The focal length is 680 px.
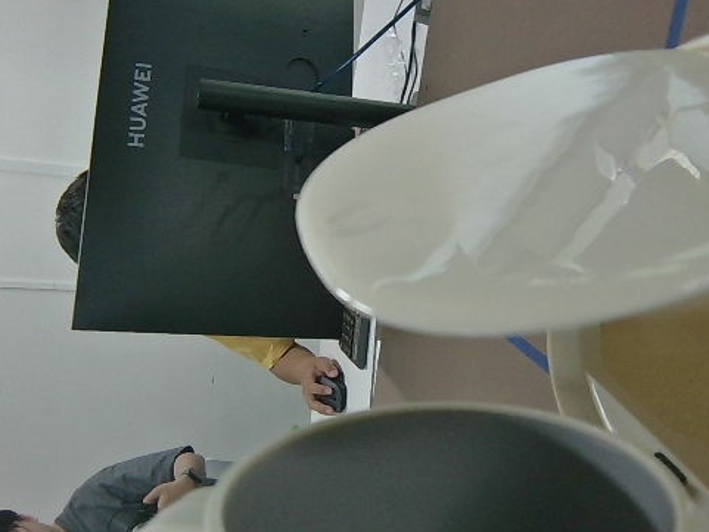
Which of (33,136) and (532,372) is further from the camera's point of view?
(33,136)

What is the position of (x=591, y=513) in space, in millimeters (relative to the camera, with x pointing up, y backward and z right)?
(-52, -143, 50)

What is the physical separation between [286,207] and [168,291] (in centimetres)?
17.5

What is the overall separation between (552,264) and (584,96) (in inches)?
2.50

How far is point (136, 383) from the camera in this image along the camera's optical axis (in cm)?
272.2

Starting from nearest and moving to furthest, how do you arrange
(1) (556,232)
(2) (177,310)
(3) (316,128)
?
(1) (556,232) < (2) (177,310) < (3) (316,128)

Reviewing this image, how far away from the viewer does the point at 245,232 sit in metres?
0.841

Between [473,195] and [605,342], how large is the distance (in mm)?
123

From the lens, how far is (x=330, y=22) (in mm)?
931

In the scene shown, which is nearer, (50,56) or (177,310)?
(177,310)

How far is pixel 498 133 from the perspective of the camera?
5.63 inches

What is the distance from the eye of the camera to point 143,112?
820 mm

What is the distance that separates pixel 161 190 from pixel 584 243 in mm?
764

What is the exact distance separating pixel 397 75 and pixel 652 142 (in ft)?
3.307

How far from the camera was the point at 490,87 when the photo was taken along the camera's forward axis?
0.166 metres

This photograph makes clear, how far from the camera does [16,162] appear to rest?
242.9 cm

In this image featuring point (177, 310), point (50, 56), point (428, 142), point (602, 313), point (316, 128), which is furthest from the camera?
point (50, 56)

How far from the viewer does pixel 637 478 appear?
0.444ft

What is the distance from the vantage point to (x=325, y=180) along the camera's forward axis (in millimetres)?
148

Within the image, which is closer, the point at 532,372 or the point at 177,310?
the point at 532,372

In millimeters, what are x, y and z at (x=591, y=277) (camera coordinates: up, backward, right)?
(-2, -95, 33)

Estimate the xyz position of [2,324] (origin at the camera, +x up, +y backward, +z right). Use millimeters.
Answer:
(-212, -2539, -1274)
